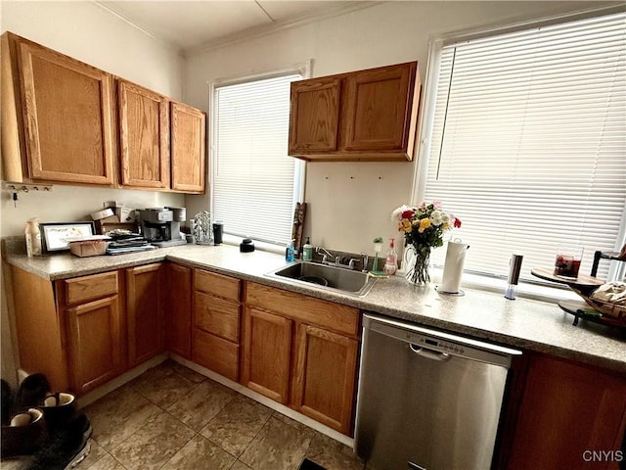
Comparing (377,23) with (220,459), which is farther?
(377,23)

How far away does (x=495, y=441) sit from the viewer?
1.06m

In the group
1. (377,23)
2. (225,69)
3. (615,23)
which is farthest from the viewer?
(225,69)

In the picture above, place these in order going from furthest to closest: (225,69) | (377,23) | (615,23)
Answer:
1. (225,69)
2. (377,23)
3. (615,23)

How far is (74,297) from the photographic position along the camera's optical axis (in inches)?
57.6

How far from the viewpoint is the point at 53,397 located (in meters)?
1.46

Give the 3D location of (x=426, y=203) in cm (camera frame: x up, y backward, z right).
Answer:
(19, -154, 69)

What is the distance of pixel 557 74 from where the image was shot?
141cm

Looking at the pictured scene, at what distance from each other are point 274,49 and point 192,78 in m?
0.98

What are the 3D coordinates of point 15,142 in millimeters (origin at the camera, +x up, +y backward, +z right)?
(527, -1461, -1697)

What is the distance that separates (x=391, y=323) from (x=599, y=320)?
0.86 m

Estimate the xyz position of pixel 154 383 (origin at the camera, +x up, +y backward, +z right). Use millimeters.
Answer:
(-1085, -1877, -1163)

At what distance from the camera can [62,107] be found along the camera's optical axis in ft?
5.16

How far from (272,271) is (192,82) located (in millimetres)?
2171

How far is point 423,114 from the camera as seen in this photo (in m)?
1.69

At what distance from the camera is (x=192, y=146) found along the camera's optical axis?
240 centimetres

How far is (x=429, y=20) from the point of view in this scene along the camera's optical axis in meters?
1.63

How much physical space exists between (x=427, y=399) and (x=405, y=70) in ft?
5.52

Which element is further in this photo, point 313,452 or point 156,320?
point 156,320

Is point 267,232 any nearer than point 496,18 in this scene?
No

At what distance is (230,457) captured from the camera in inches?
54.3

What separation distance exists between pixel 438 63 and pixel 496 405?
190 centimetres

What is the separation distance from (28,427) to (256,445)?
1134mm
